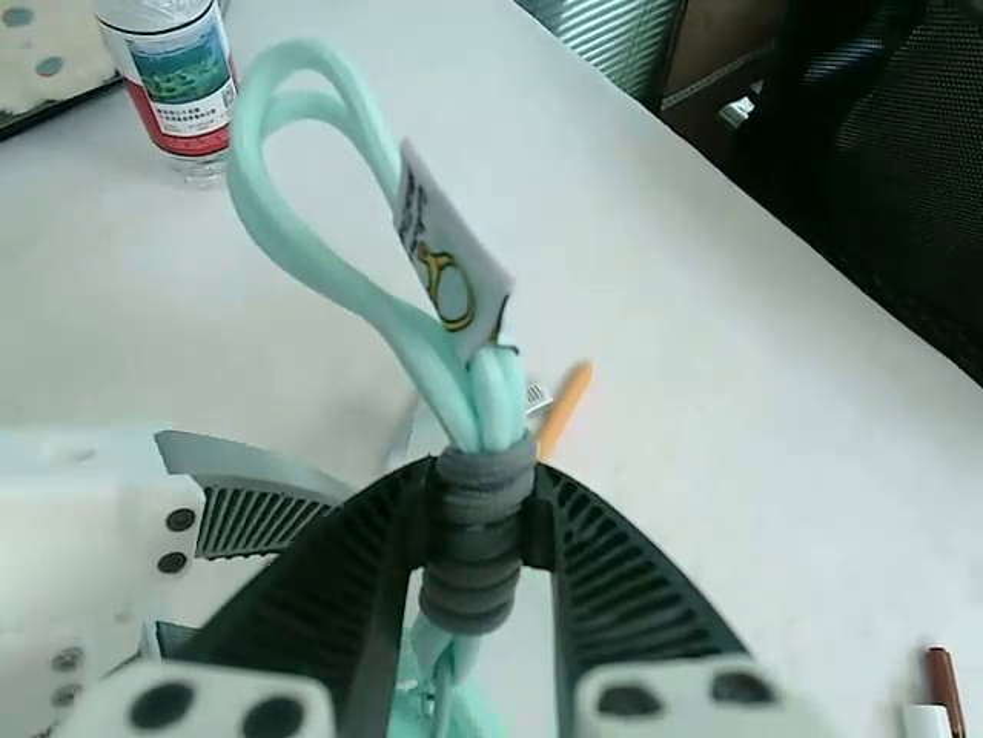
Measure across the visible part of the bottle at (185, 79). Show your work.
True size ~ 5.8 cm
Endpoints: (133, 99), (231, 62)
Apparent size = sqrt((231 - 133)**2 + (99 - 62)**2) = 105 px
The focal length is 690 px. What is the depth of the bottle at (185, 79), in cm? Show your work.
Distance = focal length * true size / apparent size = 690 * 5.8 / 105 = 38.1 cm
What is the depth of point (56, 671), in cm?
15.2
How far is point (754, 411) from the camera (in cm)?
44.0
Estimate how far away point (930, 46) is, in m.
0.477
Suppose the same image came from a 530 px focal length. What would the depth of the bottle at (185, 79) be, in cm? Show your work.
Distance = focal length * true size / apparent size = 530 * 5.8 / 105 = 29.3 cm
